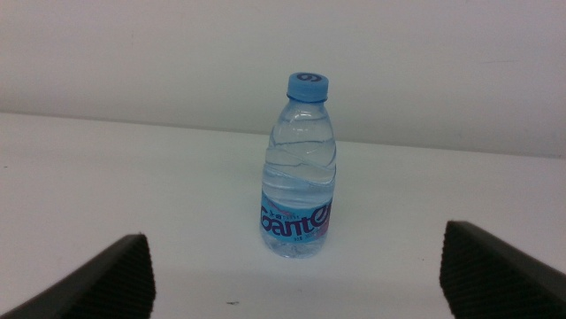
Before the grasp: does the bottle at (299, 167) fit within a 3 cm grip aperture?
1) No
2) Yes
1
